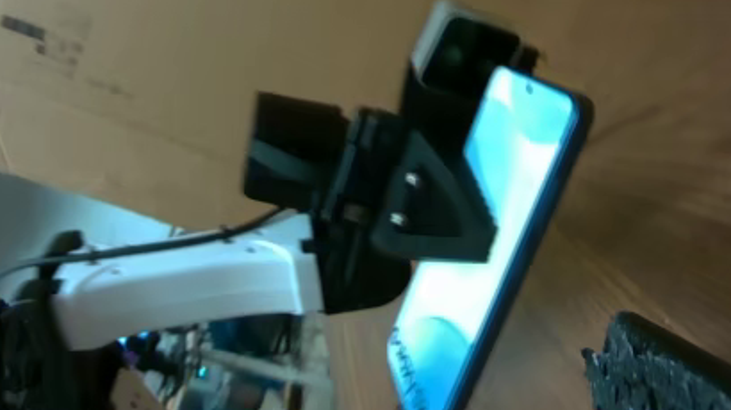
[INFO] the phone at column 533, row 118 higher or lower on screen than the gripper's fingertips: Higher.
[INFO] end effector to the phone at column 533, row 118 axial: 0.130 meters.
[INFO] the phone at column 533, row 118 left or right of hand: Right.
